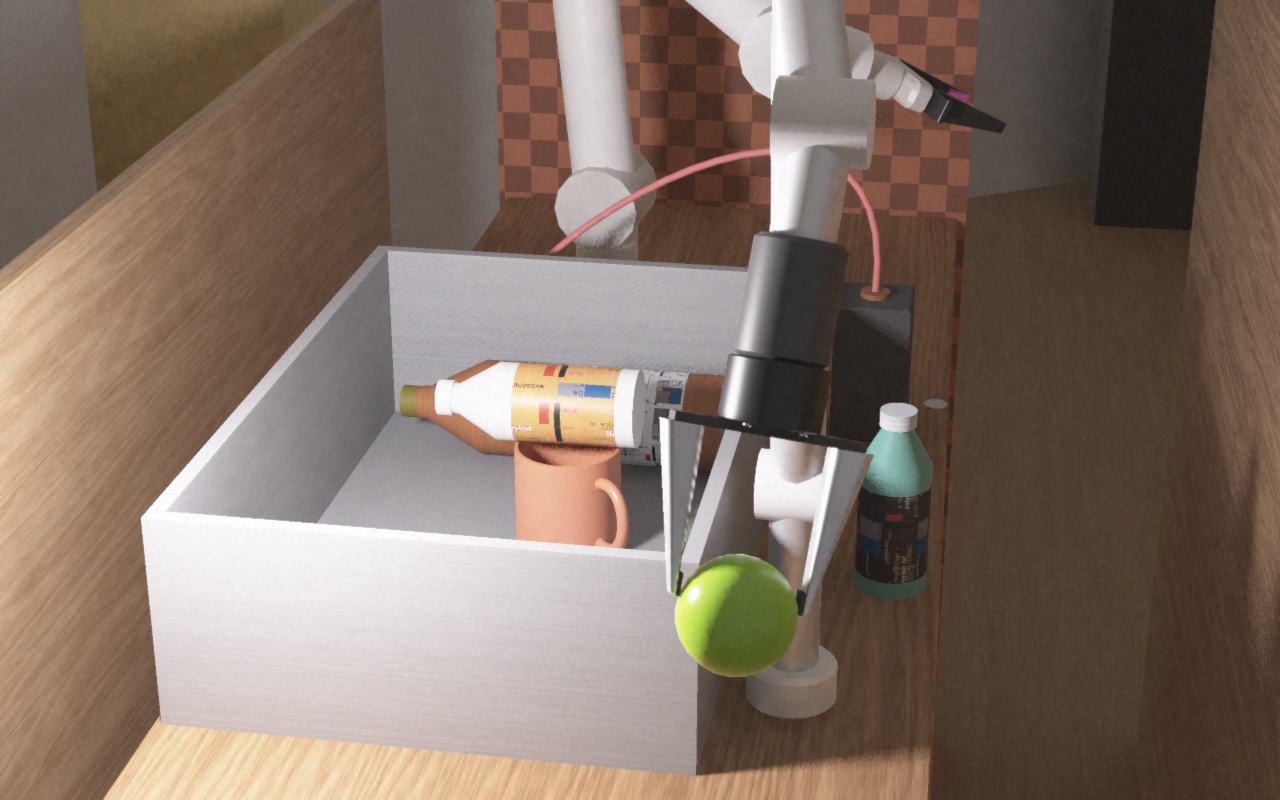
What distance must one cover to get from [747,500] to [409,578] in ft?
1.139

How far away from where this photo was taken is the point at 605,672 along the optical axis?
151.8cm

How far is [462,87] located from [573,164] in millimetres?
2309

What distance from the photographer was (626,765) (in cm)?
154.5

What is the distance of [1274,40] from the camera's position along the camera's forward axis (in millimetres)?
2069

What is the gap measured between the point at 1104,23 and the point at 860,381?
327.5 cm

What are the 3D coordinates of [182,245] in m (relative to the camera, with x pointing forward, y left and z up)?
(2.065, 0.437, 0.148)

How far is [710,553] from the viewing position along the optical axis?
153.2 cm

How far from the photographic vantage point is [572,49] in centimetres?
223.5

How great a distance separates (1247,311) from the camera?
2.141 m

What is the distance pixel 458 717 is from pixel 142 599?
571mm

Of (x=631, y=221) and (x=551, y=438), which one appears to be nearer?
(x=551, y=438)

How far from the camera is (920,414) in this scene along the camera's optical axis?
6.994 feet

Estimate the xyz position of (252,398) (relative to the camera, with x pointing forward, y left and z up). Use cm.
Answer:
(173.3, 31.1, 0.1)

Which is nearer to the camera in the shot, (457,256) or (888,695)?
(888,695)

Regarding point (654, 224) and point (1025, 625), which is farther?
point (1025, 625)

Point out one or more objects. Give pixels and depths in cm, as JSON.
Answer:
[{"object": "mug", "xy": [570, 494], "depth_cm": 178.5}]

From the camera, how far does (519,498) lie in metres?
1.814
